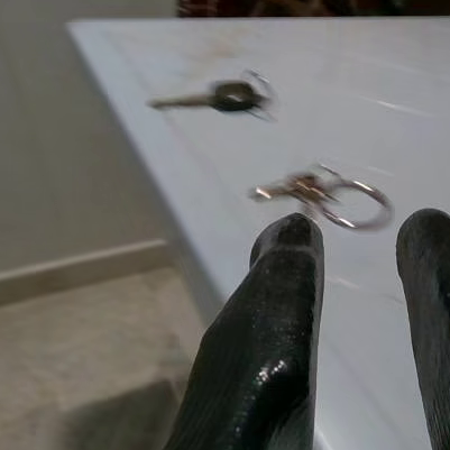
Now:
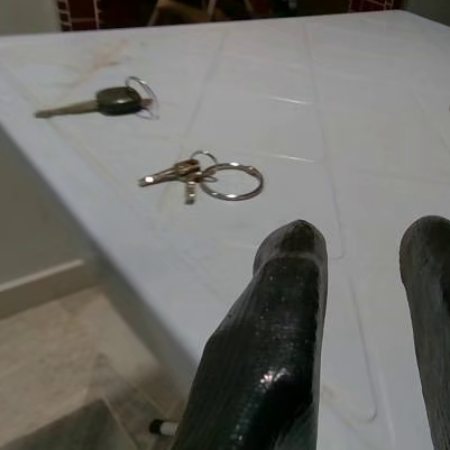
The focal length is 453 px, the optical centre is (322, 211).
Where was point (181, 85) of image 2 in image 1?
[297, 84]
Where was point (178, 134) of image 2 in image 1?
[294, 139]
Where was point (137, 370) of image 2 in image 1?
hidden
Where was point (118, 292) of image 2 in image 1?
hidden
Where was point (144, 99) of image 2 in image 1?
[260, 96]
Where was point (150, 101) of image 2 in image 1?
[267, 99]
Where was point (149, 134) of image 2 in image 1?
[263, 136]
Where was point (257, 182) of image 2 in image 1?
[385, 210]
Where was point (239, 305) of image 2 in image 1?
on the gripper
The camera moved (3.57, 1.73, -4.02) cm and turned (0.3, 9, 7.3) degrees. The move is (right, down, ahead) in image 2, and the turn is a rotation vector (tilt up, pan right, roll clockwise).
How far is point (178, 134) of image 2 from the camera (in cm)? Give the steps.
Same point in image 1: (294, 139)
Lens distortion: small
Corrected for the turn = (294, 139) rotated by (-0.3, -9, -7.3) degrees = (212, 149)
Parallax in x = 212 − 178 = 34 px
Pixels from centre = 212 − 322 = -110 px
Depth = (focal length × move right − pixels from centre × move ahead) / parallax = (453 × 3.57 − (-110) × (-4.02)) / 34 = (1617.21 − 442.2) / 34 = 1175.01 / 34 = 34.6 cm
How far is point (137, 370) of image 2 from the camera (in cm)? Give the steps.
Same point in image 1: hidden, so can't triangulate
Estimated depth ≈ 93.7 cm
